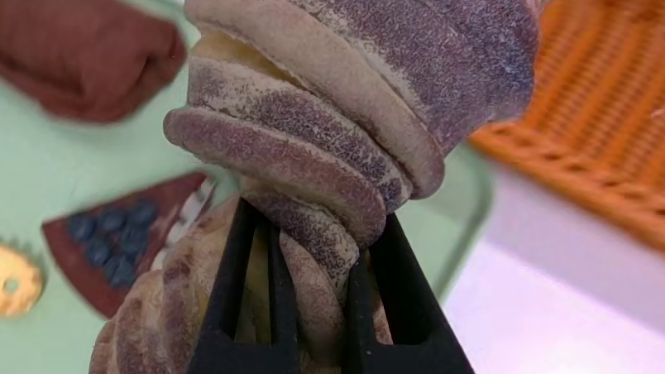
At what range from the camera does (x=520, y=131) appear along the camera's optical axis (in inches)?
9.66

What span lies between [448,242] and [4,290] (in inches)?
10.06

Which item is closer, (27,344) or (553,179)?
(553,179)

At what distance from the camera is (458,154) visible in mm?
330

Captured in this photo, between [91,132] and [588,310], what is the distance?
12.28 inches

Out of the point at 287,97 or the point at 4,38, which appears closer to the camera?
the point at 287,97

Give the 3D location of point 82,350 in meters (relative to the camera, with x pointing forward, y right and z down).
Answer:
(0.284, -0.141, 0.092)

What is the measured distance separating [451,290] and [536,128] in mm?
110

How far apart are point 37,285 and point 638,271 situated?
33.9cm

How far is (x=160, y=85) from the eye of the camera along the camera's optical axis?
0.330m

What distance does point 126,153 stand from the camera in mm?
326

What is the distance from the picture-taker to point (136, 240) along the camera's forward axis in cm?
26.0

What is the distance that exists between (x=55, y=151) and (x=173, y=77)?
3.52 inches

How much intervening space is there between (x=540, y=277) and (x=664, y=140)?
0.362 feet

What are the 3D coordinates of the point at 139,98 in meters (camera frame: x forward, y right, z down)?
(0.316, -0.118, -0.054)

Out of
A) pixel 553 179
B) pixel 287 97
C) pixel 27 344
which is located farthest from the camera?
pixel 27 344

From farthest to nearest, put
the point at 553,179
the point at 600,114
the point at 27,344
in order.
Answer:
the point at 600,114 → the point at 27,344 → the point at 553,179

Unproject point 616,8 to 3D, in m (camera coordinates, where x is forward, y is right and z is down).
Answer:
(0.366, 0.176, -0.112)

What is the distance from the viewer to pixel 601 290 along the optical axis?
316 mm

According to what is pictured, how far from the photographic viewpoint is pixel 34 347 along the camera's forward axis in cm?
28.3

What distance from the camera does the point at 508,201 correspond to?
33.2cm

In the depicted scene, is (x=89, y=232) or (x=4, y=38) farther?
(x=4, y=38)

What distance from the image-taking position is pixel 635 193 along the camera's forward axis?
9.39 inches
